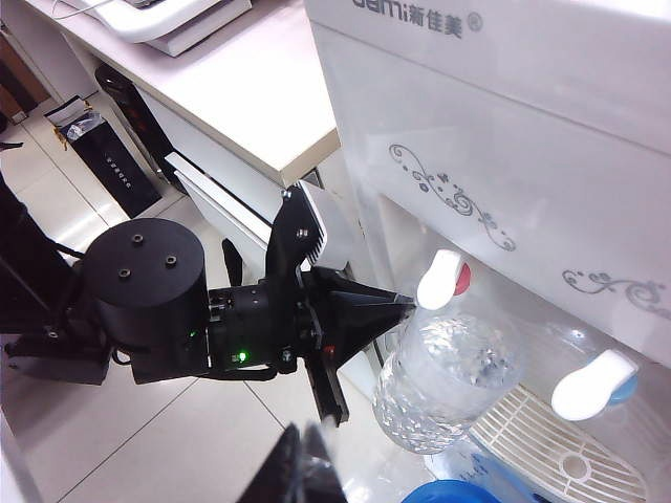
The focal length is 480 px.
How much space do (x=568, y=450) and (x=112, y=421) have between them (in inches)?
48.17

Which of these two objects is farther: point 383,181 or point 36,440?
point 36,440

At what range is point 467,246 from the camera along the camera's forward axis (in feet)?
0.866

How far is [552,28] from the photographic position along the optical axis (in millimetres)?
147

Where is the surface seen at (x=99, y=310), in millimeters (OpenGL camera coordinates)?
(-127, -32, -252)

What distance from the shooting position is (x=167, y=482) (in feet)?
3.767

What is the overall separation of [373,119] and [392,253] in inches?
5.10

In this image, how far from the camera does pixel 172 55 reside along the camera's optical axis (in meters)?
0.598

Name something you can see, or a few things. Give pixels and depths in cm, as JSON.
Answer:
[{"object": "white slotted drip tray", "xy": [545, 441], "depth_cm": 40.8}]

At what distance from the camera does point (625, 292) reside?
196 millimetres

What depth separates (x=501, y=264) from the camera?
24.9cm

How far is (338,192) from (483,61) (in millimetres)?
321

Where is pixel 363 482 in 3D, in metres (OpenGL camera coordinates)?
(0.047, -0.499, -1.028)

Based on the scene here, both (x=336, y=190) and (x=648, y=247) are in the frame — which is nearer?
(x=648, y=247)

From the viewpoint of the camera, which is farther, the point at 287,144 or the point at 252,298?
the point at 287,144

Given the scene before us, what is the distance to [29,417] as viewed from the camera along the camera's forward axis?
4.401 ft

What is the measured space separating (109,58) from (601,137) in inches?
26.54

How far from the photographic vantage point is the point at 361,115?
10.44 inches
